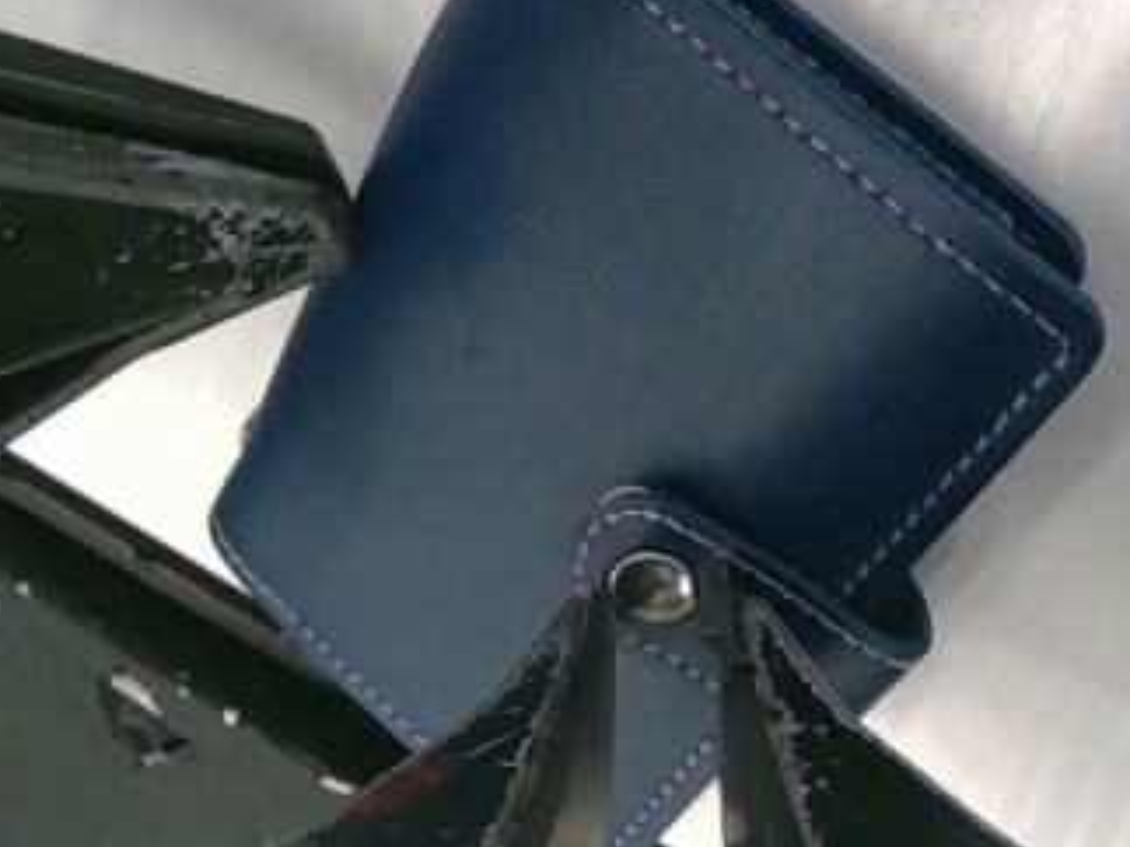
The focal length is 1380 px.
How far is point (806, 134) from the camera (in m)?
0.128
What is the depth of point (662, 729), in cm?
15.9
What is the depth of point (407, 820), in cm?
8.6
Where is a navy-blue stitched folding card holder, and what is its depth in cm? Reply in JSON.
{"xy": [687, 306], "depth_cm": 13.9}
